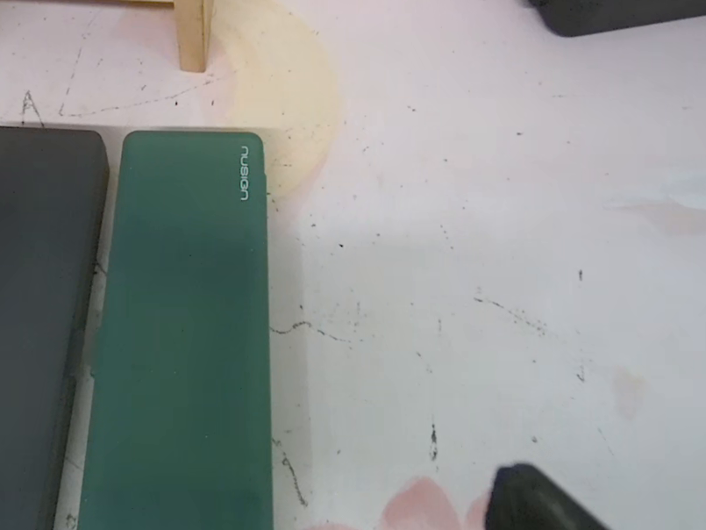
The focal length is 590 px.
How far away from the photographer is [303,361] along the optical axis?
10.62 inches

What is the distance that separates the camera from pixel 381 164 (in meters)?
0.32

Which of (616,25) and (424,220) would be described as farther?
(616,25)

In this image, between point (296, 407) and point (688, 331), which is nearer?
point (296, 407)

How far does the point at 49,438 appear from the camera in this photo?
0.21 m

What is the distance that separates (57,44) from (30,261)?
0.459 feet

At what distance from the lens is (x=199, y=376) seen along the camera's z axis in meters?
0.23

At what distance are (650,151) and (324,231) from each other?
0.18 meters

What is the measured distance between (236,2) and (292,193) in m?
0.13

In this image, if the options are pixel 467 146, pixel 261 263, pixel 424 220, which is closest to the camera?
pixel 261 263

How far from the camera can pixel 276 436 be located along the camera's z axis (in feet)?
0.84

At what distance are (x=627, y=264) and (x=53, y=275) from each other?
0.27 metres

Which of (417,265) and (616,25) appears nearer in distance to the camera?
(417,265)

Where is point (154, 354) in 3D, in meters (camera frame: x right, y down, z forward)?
(-0.079, 0.033, 0.231)

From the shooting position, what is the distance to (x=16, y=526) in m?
0.20

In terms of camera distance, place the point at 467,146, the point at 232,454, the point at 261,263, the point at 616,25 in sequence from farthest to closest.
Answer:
the point at 616,25 → the point at 467,146 → the point at 261,263 → the point at 232,454

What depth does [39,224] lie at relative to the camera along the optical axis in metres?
0.24

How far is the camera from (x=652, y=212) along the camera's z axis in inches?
13.21

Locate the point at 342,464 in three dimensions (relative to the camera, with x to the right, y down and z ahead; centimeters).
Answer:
(-0.8, 7.3, 25.8)

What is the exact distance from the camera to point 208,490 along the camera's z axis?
218mm

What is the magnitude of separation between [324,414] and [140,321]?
3.37 inches

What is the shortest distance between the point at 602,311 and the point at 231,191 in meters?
0.17

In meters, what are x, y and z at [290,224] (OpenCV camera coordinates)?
(-0.032, -0.019, 0.292)
